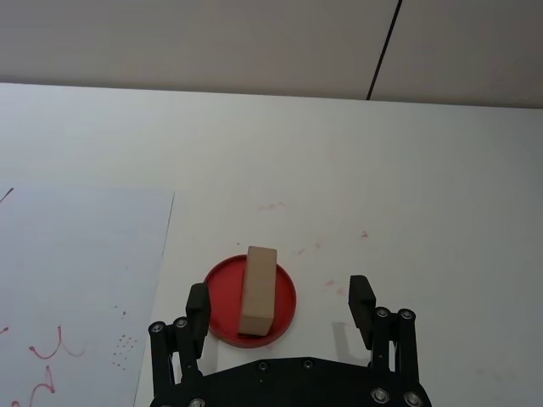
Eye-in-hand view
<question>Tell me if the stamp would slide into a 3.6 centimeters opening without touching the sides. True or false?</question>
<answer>true</answer>
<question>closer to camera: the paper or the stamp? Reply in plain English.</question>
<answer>Pretty sure it's the stamp.</answer>
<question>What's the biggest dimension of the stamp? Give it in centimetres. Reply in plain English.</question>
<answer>I make the stamp about 5.3 centimeters.</answer>
